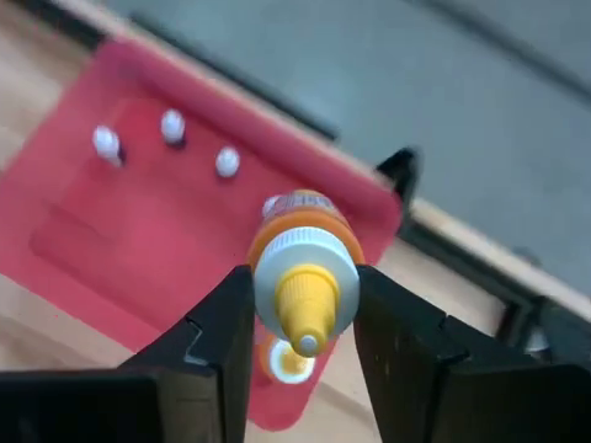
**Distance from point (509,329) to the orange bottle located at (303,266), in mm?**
329 mm

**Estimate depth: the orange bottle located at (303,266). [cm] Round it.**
10 cm

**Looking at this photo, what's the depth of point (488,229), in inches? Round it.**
53 in

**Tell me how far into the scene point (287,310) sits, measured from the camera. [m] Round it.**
0.09 m

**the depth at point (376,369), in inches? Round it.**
4 in

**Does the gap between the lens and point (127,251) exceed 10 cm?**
yes

